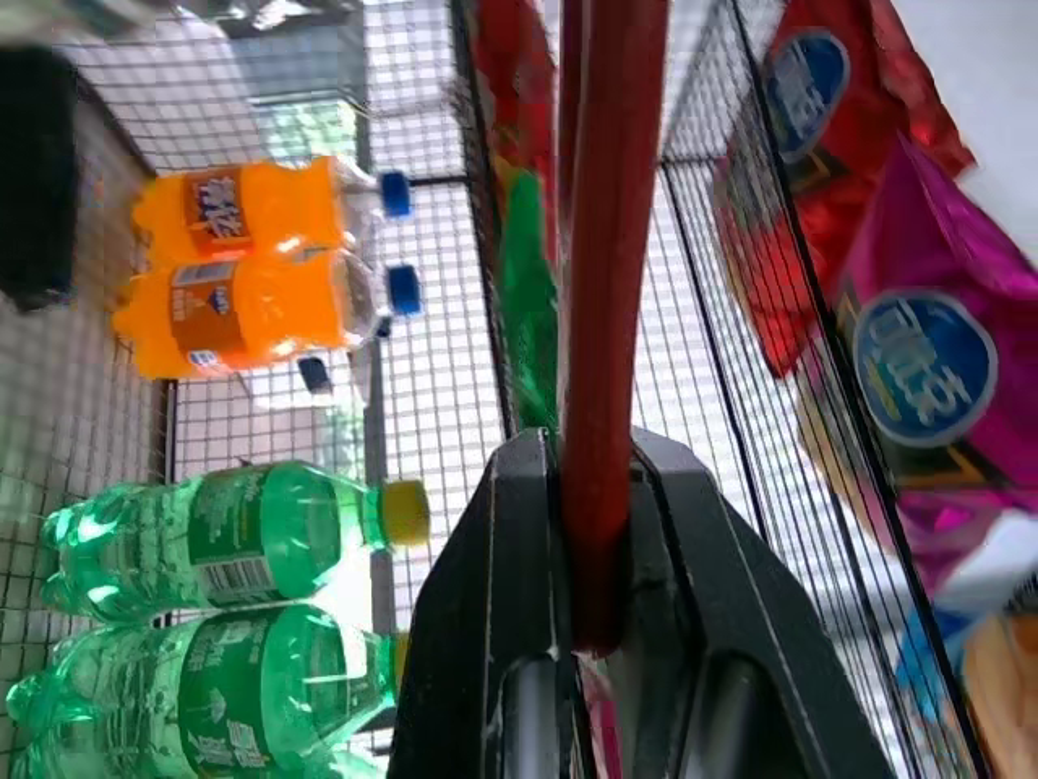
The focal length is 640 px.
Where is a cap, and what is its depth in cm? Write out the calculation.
Position in the image: (406, 503)
Endpoints: (403, 480), (407, 544)
Apparent size = sqrt((407 - 403)^2 + (544 - 480)^2) = 64 px
Actual size: about 3.1 cm
Distance from the camera = focal length * actual size / apparent size = 640 * 3.1 / 64 = 31.0 cm
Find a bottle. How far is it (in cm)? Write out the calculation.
Position in the image: (257, 534)
Endpoints: (60, 564), (426, 510)
Apparent size = sqrt((426 - 60)^2 + (564 - 510)^2) = 370 px
Actual size: about 16.7 cm
Distance from the camera = focal length * actual size / apparent size = 640 * 16.7 / 370 = 28.9 cm
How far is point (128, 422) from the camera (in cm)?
36.8
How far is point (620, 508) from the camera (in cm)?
6.8
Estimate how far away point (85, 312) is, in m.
0.340
